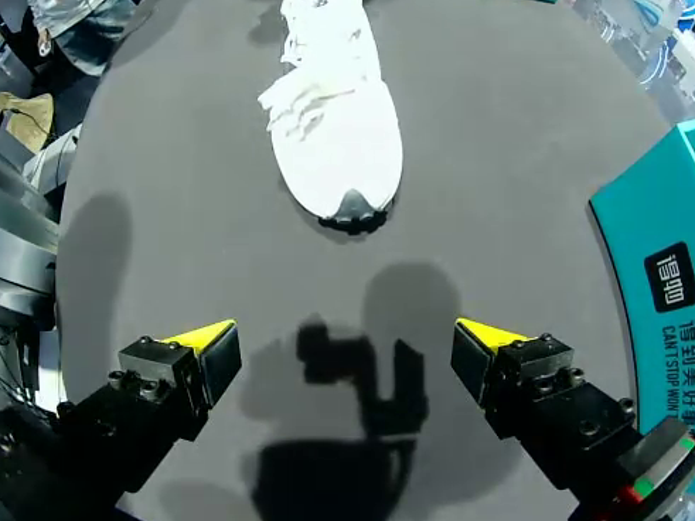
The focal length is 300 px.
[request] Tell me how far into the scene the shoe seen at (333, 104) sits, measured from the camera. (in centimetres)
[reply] Around 19 cm
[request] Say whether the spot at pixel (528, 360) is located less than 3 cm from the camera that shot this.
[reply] Nope
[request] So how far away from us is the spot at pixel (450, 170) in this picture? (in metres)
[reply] Around 0.25 m
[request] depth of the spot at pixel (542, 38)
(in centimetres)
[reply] Around 30 cm
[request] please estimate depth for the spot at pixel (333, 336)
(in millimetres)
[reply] Around 220 mm
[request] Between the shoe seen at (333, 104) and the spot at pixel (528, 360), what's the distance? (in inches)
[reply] Around 8 in
